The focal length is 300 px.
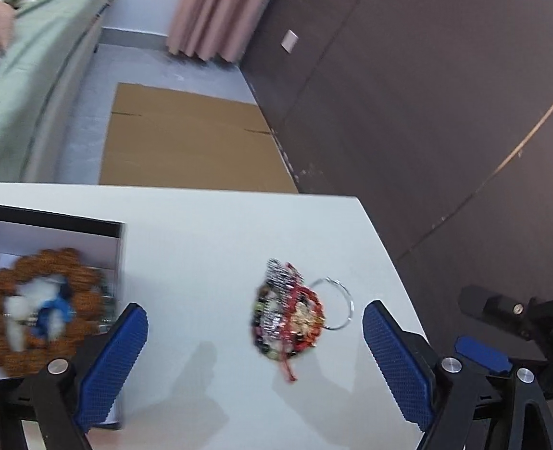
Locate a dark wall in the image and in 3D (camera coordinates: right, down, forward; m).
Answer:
[446, 61], at (0.446, -0.415, 0.581)

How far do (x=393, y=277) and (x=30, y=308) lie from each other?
0.358 m

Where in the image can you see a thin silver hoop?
(338, 304)

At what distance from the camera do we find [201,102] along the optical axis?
47.33 inches

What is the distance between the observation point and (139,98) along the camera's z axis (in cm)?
103.7

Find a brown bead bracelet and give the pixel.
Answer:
(44, 309)

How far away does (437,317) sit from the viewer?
2.016 ft

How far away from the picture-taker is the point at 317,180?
1.024 metres

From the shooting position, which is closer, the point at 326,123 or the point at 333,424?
the point at 333,424

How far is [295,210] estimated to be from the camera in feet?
1.073

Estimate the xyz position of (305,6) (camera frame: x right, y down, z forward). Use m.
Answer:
(0.151, -0.966, 1.051)

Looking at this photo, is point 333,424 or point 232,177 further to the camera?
point 232,177

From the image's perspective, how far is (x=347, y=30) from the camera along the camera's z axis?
866 mm

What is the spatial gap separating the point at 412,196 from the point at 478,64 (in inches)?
15.32

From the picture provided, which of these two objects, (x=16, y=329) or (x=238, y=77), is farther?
(x=238, y=77)

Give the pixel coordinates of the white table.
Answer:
(206, 446)

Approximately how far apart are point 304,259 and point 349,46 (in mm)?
896

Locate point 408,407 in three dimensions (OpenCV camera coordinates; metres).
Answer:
(0.041, 0.054, 0.070)

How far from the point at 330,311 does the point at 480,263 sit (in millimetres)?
485

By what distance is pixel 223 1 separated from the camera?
3.735ft

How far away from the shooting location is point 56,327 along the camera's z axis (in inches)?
5.51
